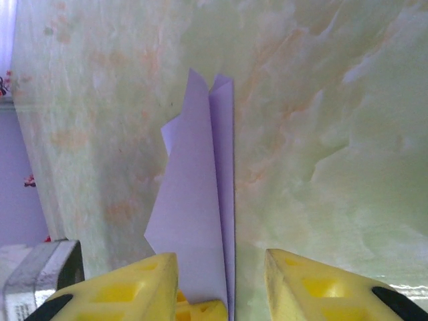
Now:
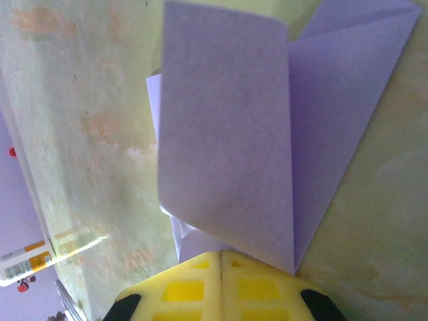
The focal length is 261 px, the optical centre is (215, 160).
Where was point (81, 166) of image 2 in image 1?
[121, 209]
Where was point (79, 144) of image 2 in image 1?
[121, 192]
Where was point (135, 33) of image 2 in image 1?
[155, 118]
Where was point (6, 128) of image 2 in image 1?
[43, 223]
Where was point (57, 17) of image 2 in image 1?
[109, 122]
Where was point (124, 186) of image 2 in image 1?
[153, 203]
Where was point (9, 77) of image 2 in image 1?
[59, 173]
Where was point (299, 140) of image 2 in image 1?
[219, 136]
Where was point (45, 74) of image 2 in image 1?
[96, 157]
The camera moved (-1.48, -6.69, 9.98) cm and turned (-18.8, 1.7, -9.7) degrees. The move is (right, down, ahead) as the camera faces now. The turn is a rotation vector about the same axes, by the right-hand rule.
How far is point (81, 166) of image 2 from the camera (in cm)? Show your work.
In image 1: (121, 209)
Lens distortion: small
Without the rotation = (121, 209) rotated by (18.8, -1.7, 9.7) degrees = (112, 105)
Shift in y = 105 - 166 = -61 px
Pixels from centre = 105 - 160 = -55 px
Depth = (focal length * move down - pixels from centre * move ahead) / shift = (261 * (-6.69) - (-55) * 9.98) / (-61) = (-1746.09 - (-548.9)) / (-61) = -1197.19 / (-61) = 19.6 cm
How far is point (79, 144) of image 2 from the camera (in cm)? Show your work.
In image 1: (121, 192)
Lens distortion: small
Without the rotation = (121, 192) rotated by (18.8, -1.7, 9.7) degrees = (113, 88)
Shift in y = 88 - 144 = -56 px
Pixels from centre = 88 - 160 = -72 px
Depth = (focal length * move down - pixels from centre * move ahead) / shift = (261 * (-6.69) - (-72) * 9.98) / (-56) = (-1746.09 - (-718.56)) / (-56) = -1027.53 / (-56) = 18.3 cm
